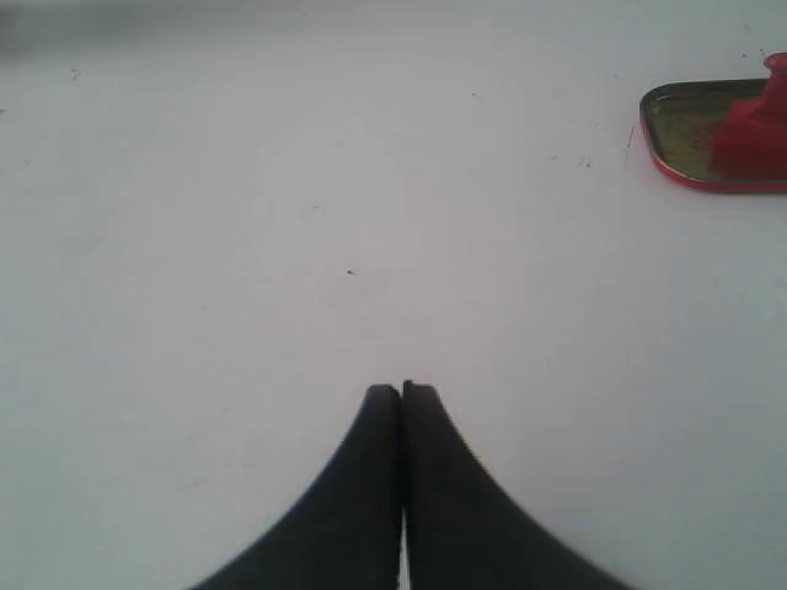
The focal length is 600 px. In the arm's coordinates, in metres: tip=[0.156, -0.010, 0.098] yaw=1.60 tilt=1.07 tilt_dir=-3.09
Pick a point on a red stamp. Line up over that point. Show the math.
Red stamp: pixel (753, 123)
Where the gripper would land: (408, 571)
Gap right in the picture ~ 0.177 m
Gap up in the picture ~ 0.202 m
Picture right, in the arm's axes = (cos(yaw), sin(yaw)) = (cos(1.60), sin(1.60)) = (-0.029, 1.000)
Picture up, in the arm's axes = (-sin(yaw), cos(yaw)) = (-1.000, -0.029)
Move = gap right * picture right + gap up * picture up = 0.177 * (-0.029, 1.000) + 0.202 * (-1.000, -0.029) = (-0.207, 0.171) m
Target = tip + move = (0.156, -0.010) + (-0.207, 0.171) = (-0.051, 0.161) m
Distance to move = sqrt((-0.207)**2 + 0.171**2) = 0.268 m
Already lined up (within 0.02 m)? 0.268 >= 0.02, so no
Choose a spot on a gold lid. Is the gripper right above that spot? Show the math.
Gold lid: pixel (679, 127)
Where the gripper would land: (408, 571)
Gap right in the picture ~ 0.152 m
Gap up in the picture ~ 0.221 m
Picture right, in the arm's axes = (cos(yaw), sin(yaw)) = (cos(1.60), sin(1.60)) = (-0.029, 1.000)
Picture up, in the arm's axes = (-sin(yaw), cos(yaw)) = (-1.000, -0.029)
Move = gap right * picture right + gap up * picture up = 0.152 * (-0.029, 1.000) + 0.221 * (-1.000, -0.029) = (-0.225, 0.146) m
Target = tip + move = (0.156, -0.010) + (-0.225, 0.146) = (-0.069, 0.136) m
Distance to move = sqrt((-0.225)**2 + 0.146**2) = 0.268 m
Lined up (within 0.02 m)? 0.268 >= 0.02, so no
